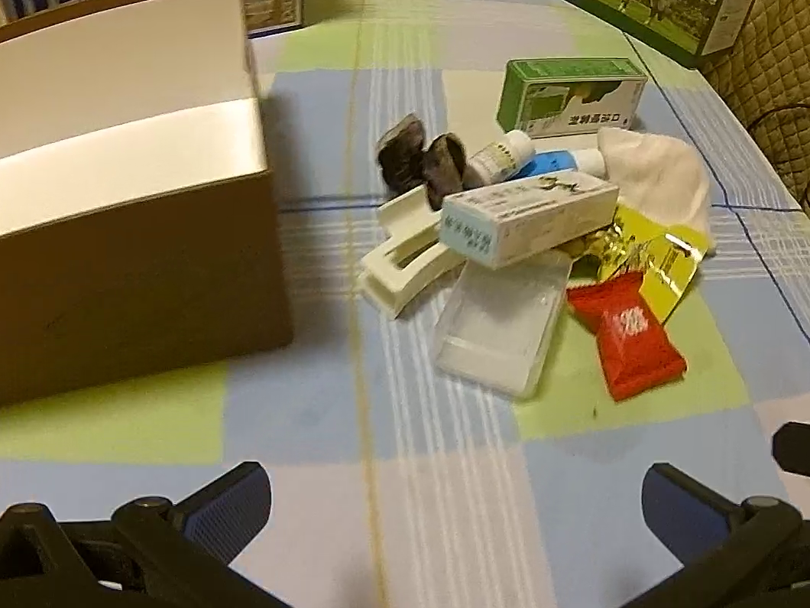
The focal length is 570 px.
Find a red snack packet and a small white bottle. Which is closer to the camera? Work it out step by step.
Red snack packet: pixel (638, 356), depth ≈ 29.4 cm
Small white bottle: pixel (494, 163), depth ≈ 35.1 cm
Compare the depths: 29.4 < 35.1
Closer: red snack packet
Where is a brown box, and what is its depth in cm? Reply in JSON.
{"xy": [31, 142], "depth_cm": 34.9}
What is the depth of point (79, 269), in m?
0.195
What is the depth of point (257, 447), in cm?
25.7
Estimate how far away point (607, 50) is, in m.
0.539
